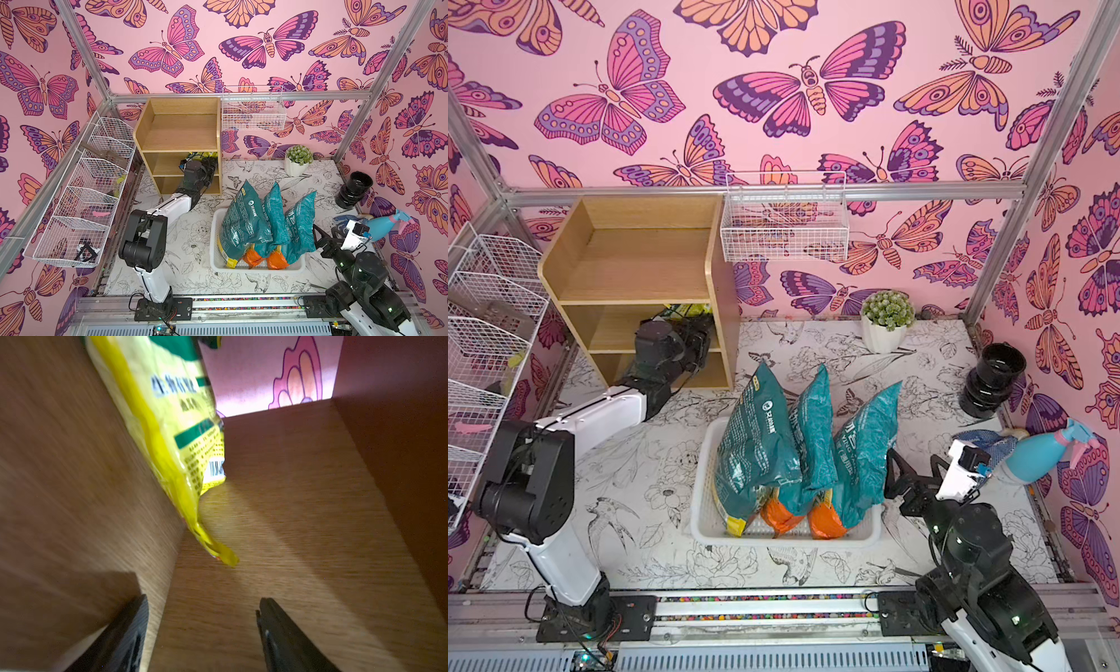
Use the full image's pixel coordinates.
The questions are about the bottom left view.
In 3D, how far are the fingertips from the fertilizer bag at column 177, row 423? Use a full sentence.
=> The distance separating the fertilizer bag at column 177, row 423 from the fingertips is 3.3 inches.
